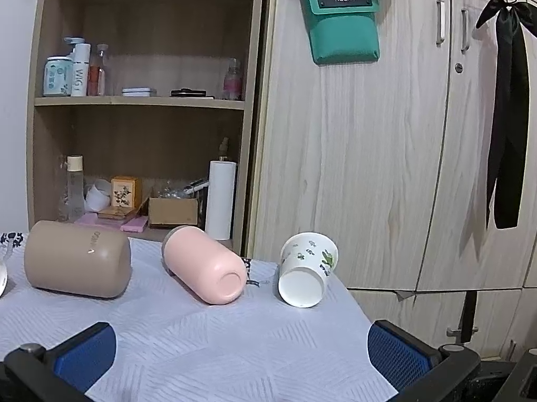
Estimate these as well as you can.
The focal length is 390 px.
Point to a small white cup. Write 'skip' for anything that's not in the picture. (x=305, y=270)
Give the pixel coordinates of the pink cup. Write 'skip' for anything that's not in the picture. (x=204, y=270)
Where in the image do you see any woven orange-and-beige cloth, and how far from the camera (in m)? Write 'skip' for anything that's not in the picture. skip
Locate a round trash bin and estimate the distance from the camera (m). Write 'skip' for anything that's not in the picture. skip
